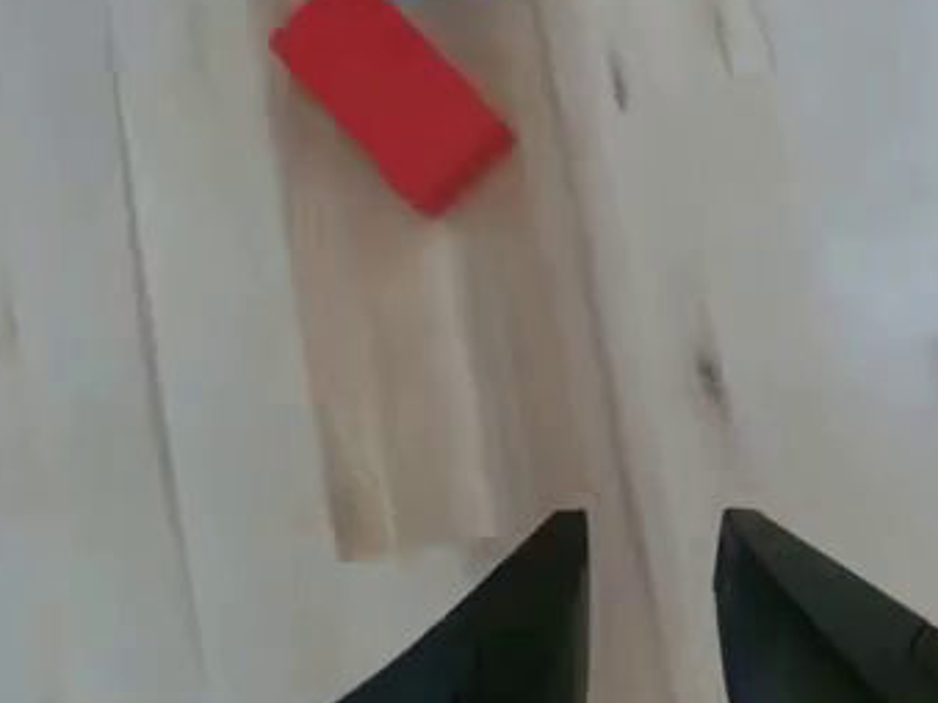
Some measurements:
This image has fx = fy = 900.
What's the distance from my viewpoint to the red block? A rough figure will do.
22cm
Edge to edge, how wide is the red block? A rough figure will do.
3cm
